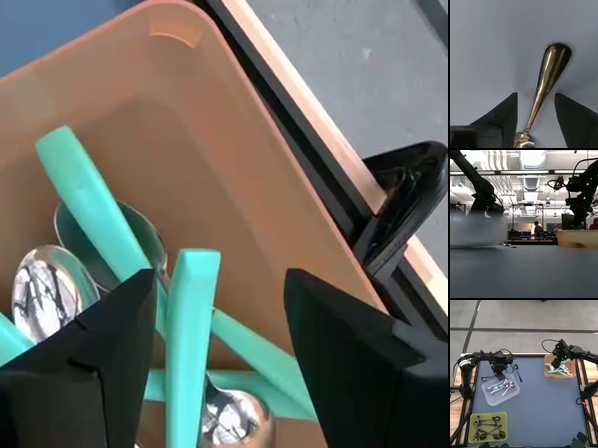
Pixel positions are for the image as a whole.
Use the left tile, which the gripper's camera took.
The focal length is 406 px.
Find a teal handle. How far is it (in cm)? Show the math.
Pixel: (190, 336)
Opposite edges: (166, 345), (208, 350)
Size in pixels = √((208 - 166)² + (350 - 345)²) = 42 px
Physical size ≈ 1.9 cm
Distance = focal length · physical size / size in pixels = 406 · 1.9 / 42 = 18.4 cm
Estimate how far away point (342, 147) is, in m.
0.221
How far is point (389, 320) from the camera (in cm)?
7.6
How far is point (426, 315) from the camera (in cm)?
21.1
